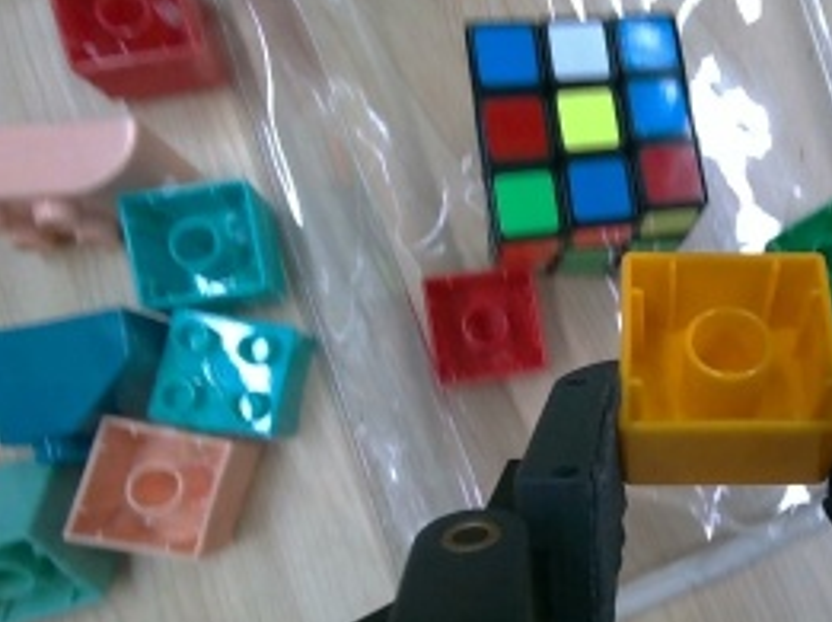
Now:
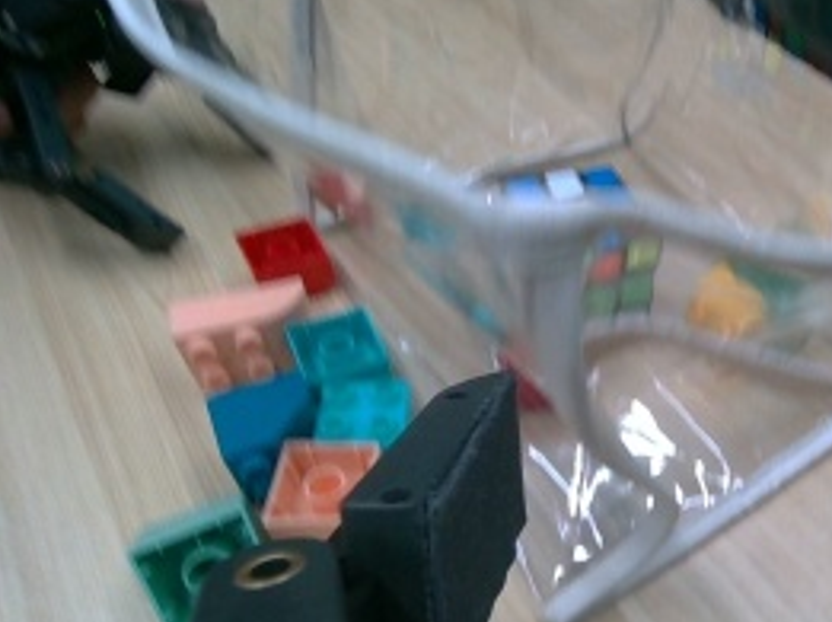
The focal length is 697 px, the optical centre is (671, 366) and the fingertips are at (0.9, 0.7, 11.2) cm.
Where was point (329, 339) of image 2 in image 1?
[184, 231]
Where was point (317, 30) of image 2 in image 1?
out of view
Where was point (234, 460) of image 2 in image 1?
[23, 442]
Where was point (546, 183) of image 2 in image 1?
[546, 40]
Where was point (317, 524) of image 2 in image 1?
[141, 551]
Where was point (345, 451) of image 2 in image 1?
[188, 442]
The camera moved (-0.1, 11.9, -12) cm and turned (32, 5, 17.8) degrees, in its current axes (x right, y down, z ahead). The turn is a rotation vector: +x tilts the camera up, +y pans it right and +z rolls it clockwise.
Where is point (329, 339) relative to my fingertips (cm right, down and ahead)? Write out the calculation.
Match in image 1: (184, 231)
Lens distortion: small
Without the rotation = (184, 231) rotated by (-32, -5, -17.8) degrees = (64, 840)
Disparity in y = 840 - 339 = 501 px
Pixels from centre = 840 - 366 = 474 px
Depth = (focal length * move down - pixels from centre * move ahead) / disparity = (697 * 11.9 - 474 * (-12)) / 501 = (8294.3 - (-5688)) / 501 = 13982.3 / 501 = 27.9 cm
Right of the camera = (x - centre x) * depth / focal length = (329 - 671) * 27.9 / 697 = -13.7 cm
Down from the camera = (y - centre y) * depth / focal length = (339 - 366) * 27.9 / 697 = -1.1 cm
Offset = (right, down, depth) - fingertips = (-13.7, -1.1, 27.9) - (0.9, 0.7, 11.2) = (-14.6, -1.8, 16.7) cm
If I closed now, would that point be between the fingertips? no
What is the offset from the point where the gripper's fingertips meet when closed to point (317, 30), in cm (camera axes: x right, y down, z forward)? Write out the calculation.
Match in image 1: out of view, so can't triangulate
Depth by eye ~ 26.4 cm
Right of the camera ~ -13.6 cm
Down from the camera ~ -12.9 cm
Offset = (right, down, depth) - fingertips = (-13.6, -12.9, 26.4) - (0.9, 0.7, 11.2) = (-14.5, -13.6, 15.2) cm
If I closed now, would that point be between the fingertips? no
